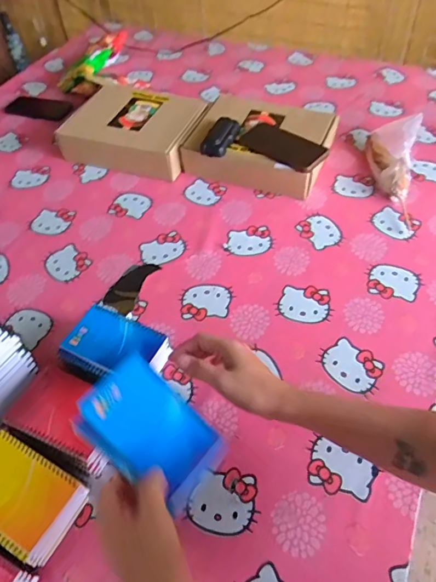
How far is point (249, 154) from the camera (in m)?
0.881
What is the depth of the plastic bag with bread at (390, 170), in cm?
85.4
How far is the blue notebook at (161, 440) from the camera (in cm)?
44.3
